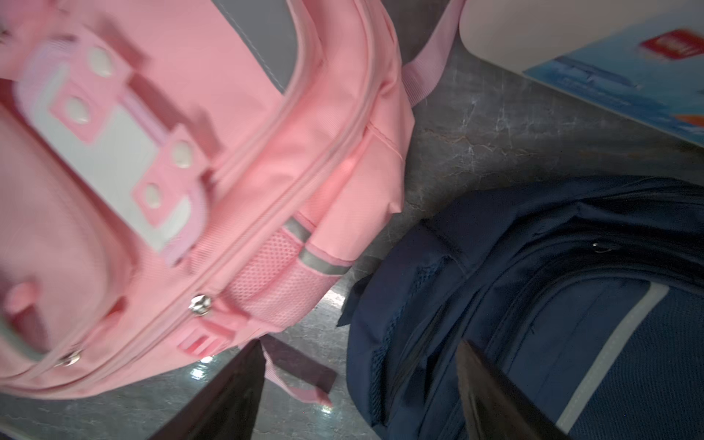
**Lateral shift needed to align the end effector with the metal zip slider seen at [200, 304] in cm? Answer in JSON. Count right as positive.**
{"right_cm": -9.6}

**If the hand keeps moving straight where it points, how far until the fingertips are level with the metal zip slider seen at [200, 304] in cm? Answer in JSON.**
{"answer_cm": 5.0}

